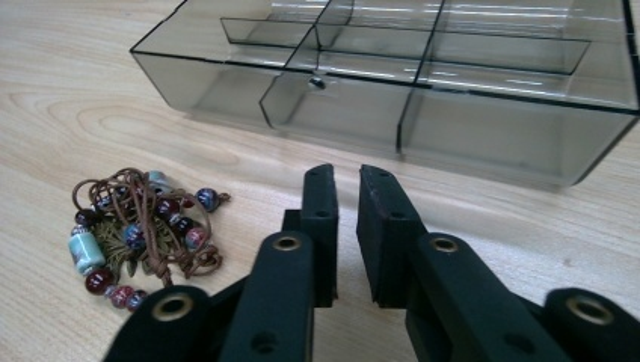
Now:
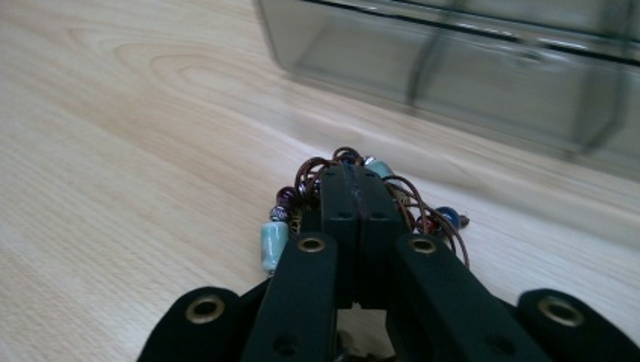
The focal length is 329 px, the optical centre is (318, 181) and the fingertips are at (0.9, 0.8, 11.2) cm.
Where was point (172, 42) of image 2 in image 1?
[97, 97]
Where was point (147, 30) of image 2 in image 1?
[77, 89]
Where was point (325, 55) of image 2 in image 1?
[219, 96]
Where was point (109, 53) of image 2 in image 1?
[42, 111]
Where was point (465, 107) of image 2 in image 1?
[315, 126]
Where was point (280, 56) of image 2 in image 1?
[173, 101]
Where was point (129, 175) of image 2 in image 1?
[46, 211]
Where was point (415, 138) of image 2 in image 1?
[281, 155]
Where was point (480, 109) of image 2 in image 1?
[324, 126]
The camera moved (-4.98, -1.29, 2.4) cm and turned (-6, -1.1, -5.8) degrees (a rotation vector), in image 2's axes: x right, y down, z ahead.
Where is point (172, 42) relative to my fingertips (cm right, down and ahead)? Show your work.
In image 1: (97, 97)
Lens distortion: small
Corrected for the turn = (97, 97) rotated by (6, 1.1, 5.8) degrees = (110, 38)
Shift in x = 110 - 172 = -62 px
Pixels from centre = 110 - 318 = -208 px
Depth = (focal length · move right - pixels from centre · move ahead) / shift = (329 · (-4.98) - (-208) · 2.4) / (-62) = (-1638.42 - (-499.2)) / (-62) = -1139.22 / (-62) = 18.4 cm
Right of the camera = (x - centre x) · depth / focal length = (172 - 318) · 18.4 / 329 = -8.2 cm
Down from the camera = (y - centre y) · depth / focal length = (42 - 181) · 18.4 / 329 = -7.8 cm
From the fingertips = (right, down, depth) - fingertips = (-8.2, -7.8, 18.4) - (0.9, 0.8, 11.2) = (-9.1, -8.6, 7.2) cm
Is that point where the fingertips would close? no
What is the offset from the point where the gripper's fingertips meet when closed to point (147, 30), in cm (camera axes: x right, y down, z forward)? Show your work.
In image 1: (77, 89)
Lens distortion: small
Corrected for the turn = (77, 89) rotated by (6, 1.1, 5.8) degrees = (90, 28)
Shift in x = 90 - 147 = -57 px
Pixels from centre = 90 - 318 = -228 px
Depth = (focal length · move right - pixels from centre · move ahead) / shift = (329 · (-4.98) - (-228) · 2.4) / (-57) = (-1638.42 - (-547.2)) / (-57) = -1091.22 / (-57) = 19.1 cm
Right of the camera ≈ -10.1 cm
Down from the camera ≈ -8.9 cm
From the fingertips = (right, down, depth) - fingertips = (-10.1, -8.9, 19.1) - (0.9, 0.8, 11.2) = (-11.0, -9.7, 7.9) cm
Is that point where the fingertips would close? no
